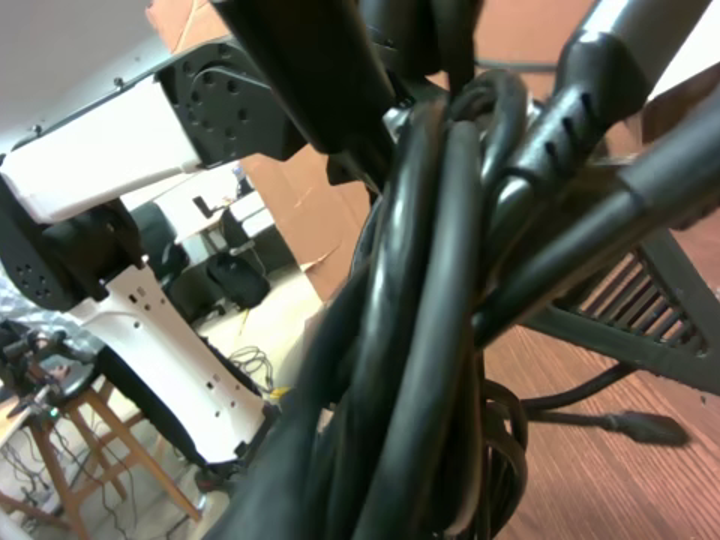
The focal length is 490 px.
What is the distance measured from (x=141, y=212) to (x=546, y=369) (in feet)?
10.75

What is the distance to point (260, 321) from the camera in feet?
10.76

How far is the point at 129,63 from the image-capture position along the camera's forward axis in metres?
3.35

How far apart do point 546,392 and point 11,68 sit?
404.8 centimetres

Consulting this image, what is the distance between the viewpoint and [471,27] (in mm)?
199

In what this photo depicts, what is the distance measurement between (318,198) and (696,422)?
70.0 centimetres

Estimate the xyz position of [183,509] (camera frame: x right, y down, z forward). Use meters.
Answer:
(-0.702, 0.953, 1.908)

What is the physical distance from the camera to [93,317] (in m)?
0.39

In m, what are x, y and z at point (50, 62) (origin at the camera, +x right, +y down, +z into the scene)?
(-2.155, -1.446, 3.263)

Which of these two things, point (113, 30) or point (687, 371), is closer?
point (687, 371)

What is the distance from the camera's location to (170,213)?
344.0 cm

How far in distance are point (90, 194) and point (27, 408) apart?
4.935 ft

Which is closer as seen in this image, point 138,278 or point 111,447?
point 138,278

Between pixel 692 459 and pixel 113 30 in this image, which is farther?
pixel 113 30

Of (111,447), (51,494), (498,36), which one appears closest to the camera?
(498,36)

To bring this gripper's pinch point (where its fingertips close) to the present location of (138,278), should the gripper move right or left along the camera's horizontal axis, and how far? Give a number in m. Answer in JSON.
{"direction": "left", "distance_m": 0.186}

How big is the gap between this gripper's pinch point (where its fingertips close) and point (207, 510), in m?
2.14

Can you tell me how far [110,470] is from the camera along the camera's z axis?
1.97 meters

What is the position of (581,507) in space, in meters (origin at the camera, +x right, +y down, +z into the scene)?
(0.193, 0.208, 0.434)

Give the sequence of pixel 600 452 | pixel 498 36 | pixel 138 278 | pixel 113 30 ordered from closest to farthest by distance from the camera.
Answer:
pixel 138 278 < pixel 600 452 < pixel 498 36 < pixel 113 30

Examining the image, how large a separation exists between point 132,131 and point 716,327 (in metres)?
0.29

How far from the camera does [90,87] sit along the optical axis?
3.36 meters

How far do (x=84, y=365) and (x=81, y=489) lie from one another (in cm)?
60.1

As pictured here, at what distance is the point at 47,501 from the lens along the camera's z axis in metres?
2.34

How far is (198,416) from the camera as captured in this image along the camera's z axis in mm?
444

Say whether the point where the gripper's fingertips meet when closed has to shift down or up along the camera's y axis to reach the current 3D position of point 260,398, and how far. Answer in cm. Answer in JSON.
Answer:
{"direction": "down", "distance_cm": 9.3}

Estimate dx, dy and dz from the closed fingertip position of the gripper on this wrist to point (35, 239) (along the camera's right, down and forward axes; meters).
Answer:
(-0.234, -0.057, 0.250)
